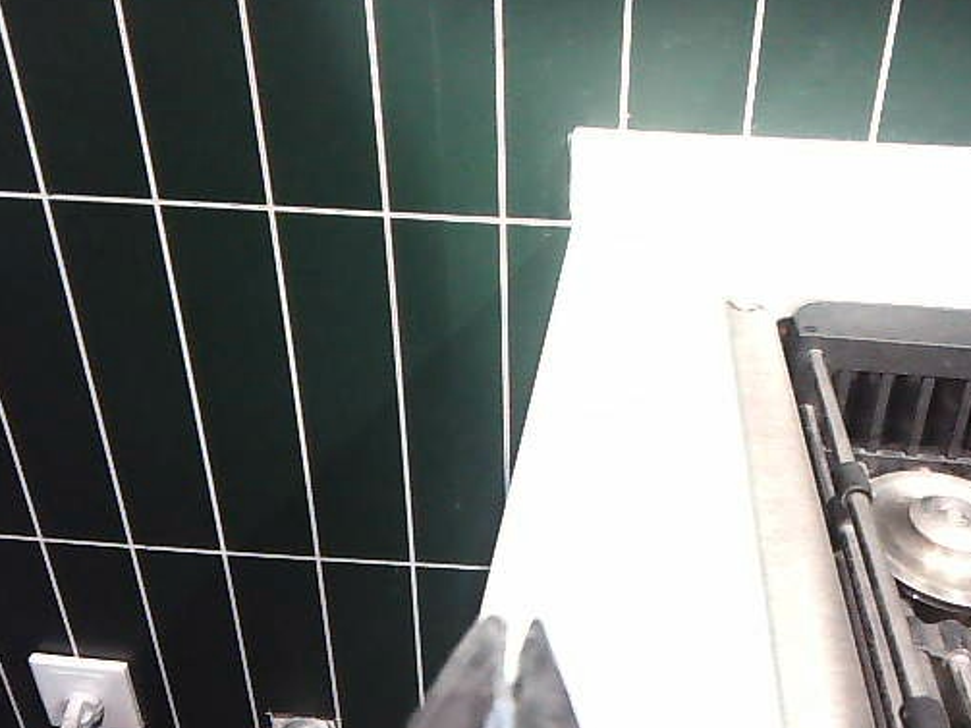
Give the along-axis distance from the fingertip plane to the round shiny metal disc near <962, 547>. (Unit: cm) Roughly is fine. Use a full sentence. Only counting the approach direction, the round shiny metal disc near <962, 547> is forward of the fingertip plane by 21 cm.
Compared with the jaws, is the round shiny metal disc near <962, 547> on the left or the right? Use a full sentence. To line up with the round shiny metal disc near <962, 547>, the gripper must shift right.
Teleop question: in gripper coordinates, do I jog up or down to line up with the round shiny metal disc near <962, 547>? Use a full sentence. For pointing at the round shiny metal disc near <962, 547>, the required vertical shift in gripper coordinates is down.
